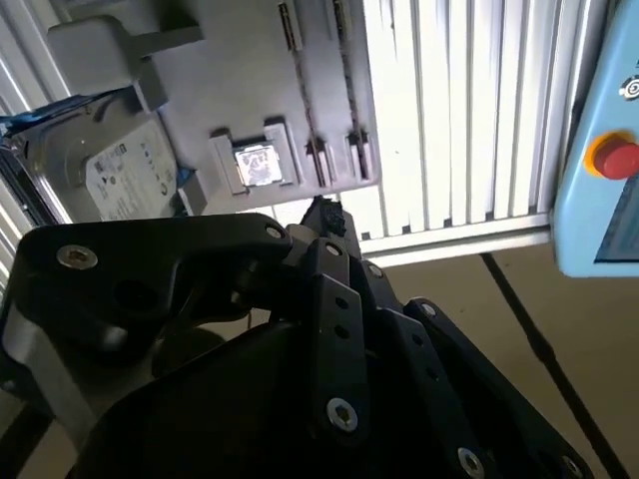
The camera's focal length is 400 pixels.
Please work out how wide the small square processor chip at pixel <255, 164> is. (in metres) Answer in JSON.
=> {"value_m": 0.035}
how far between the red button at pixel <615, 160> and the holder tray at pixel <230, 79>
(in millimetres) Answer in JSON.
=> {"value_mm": 299}
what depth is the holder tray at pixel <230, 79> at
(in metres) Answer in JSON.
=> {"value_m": 0.307}
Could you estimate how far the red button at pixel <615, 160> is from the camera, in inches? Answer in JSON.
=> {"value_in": 11.5}
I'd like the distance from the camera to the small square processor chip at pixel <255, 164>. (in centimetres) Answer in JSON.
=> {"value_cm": 33.1}
